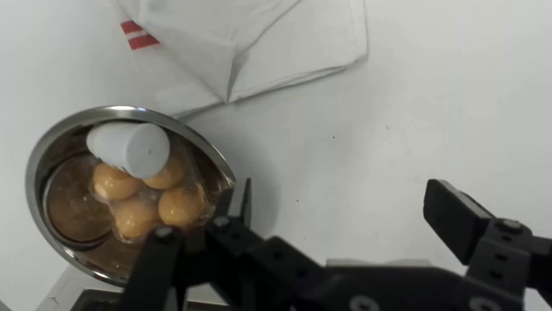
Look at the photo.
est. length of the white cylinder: 64 mm
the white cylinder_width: 40 mm
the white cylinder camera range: 261 mm
